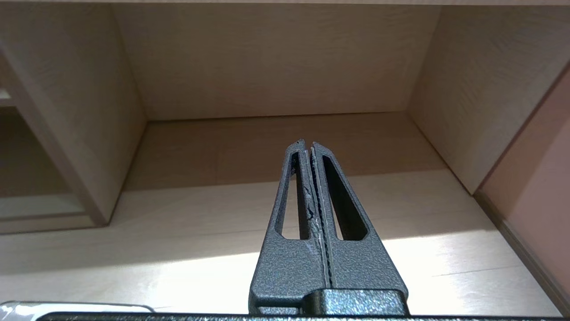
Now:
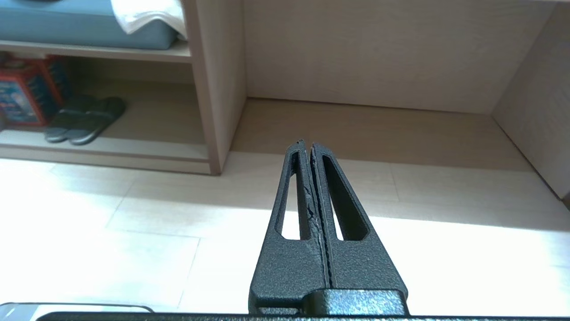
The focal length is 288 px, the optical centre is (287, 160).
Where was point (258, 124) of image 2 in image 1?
[159, 153]
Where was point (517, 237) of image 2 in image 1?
[435, 244]
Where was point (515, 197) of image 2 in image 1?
[431, 199]
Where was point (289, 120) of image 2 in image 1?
[195, 143]
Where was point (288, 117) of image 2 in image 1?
[195, 140]
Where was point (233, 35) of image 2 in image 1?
[99, 57]
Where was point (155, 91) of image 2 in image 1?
[25, 128]
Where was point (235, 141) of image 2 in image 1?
[130, 177]
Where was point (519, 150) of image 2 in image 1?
[433, 146]
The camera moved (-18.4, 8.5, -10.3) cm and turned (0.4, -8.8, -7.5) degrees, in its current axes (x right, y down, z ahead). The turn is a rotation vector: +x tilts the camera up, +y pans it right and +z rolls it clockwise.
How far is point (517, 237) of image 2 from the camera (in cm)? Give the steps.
Same point in image 1: (435, 244)
Lens distortion: small
Corrected for the turn = (435, 244) rotated by (-0.4, 8.8, 7.5) degrees = (482, 278)
Parallax in y = 278 - 237 = 41 px
Pixels from centre = 278 - 160 = 118 px
Depth = (focal length * move down - pixels from centre * move ahead) / parallax = (288 * 8.5 - 118 * (-10.3)) / 41 = (2448 - (-1215.4)) / 41 = 3663.4 / 41 = 89.4 cm
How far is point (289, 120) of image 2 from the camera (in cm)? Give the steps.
Same point in image 1: (195, 143)
Lens distortion: small
Corrected for the turn = (195, 143) rotated by (-0.4, 8.8, 7.5) degrees = (244, 137)
Parallax in x = 244 - 289 = -45 px
Pixels from centre = 244 - 287 = -43 px
Depth = (focal length * move right - pixels from centre * move ahead) / parallax = (288 * (-18.4) - (-43) * (-10.3)) / (-45) = (-5299.2 - 442.9) / (-45) = -5742.1 / (-45) = 127.6 cm
